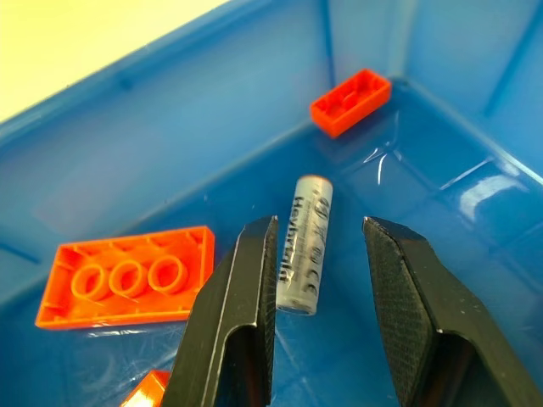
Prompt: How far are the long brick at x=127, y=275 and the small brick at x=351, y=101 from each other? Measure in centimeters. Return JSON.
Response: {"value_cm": 12.1}

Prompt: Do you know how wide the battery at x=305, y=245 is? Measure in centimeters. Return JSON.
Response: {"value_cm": 1.5}

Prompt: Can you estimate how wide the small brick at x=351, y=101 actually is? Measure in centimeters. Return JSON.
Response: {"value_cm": 1.9}

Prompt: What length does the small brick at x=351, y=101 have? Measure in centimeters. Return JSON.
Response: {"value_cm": 3.6}

